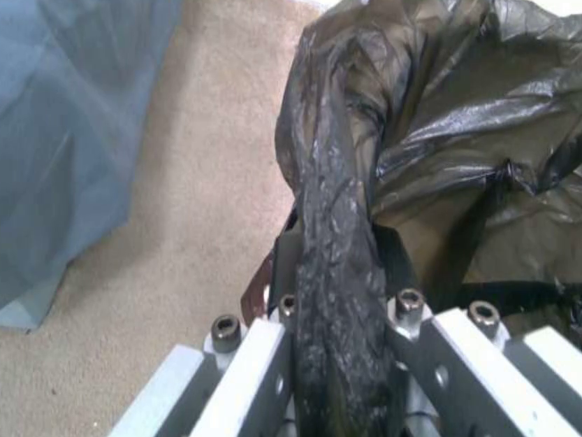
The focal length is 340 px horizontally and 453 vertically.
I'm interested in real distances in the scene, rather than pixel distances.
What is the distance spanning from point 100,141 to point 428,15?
1.018 ft

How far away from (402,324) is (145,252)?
1.557ft

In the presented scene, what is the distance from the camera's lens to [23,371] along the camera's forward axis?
0.42m

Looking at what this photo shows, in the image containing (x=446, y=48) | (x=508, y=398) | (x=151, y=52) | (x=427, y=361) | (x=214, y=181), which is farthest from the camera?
(x=214, y=181)

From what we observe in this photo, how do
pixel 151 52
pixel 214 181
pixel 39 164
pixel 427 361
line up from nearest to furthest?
pixel 427 361 → pixel 39 164 → pixel 151 52 → pixel 214 181

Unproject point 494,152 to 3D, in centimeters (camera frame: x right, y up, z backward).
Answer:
(10.9, 2.7, -17.9)

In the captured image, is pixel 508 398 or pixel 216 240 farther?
pixel 216 240

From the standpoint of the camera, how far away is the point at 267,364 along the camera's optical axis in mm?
80

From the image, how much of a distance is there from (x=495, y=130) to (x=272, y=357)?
0.511 ft

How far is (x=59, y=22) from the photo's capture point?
28.5cm

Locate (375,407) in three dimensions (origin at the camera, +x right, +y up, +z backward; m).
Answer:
(0.022, -0.037, -0.089)

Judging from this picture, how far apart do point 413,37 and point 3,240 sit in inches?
13.23

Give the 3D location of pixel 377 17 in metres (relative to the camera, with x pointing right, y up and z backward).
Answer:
(0.037, 0.064, -0.143)

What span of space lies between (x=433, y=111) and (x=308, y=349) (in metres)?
0.12

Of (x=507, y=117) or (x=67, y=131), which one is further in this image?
(x=67, y=131)

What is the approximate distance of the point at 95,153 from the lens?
335 mm

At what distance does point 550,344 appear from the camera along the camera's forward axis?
0.255ft

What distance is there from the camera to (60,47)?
28.8cm

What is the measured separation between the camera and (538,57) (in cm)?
16.5

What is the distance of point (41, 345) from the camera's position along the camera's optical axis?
1.424 ft

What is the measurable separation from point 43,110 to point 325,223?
279mm

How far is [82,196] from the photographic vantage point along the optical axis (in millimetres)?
344

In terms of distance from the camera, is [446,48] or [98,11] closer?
[446,48]
